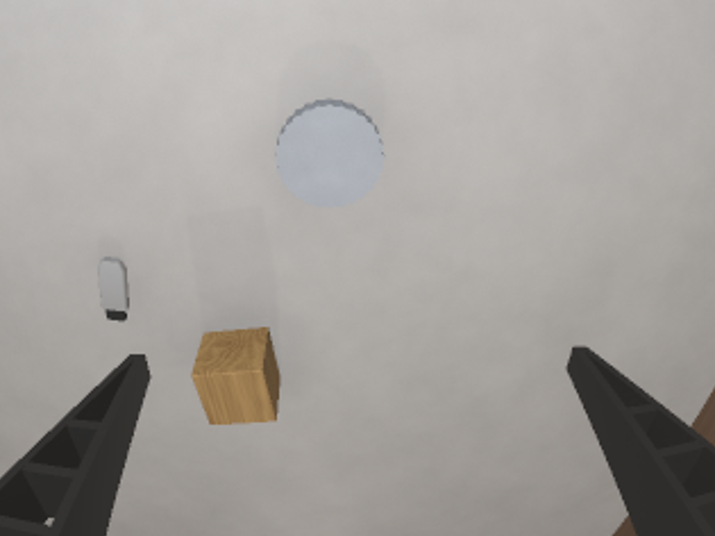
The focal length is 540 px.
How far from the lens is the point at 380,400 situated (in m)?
0.383

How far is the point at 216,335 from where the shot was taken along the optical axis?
341mm

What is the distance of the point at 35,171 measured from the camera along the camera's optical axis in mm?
281

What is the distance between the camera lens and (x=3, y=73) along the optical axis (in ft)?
0.817

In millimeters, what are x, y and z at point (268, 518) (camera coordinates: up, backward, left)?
(-232, -457, 79)

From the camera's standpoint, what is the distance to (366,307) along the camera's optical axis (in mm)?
341

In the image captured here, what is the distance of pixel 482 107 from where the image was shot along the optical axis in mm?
280

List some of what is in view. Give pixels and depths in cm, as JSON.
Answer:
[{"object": "cap", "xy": [330, 153], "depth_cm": 27.2}, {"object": "block", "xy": [237, 375], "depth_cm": 30.8}, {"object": "plug", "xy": [114, 287], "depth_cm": 31.4}]

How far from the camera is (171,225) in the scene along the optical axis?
12.00 inches

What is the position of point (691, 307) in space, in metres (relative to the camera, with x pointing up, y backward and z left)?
(-0.035, -0.364, -0.258)

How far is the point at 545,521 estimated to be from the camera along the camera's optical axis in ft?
1.615
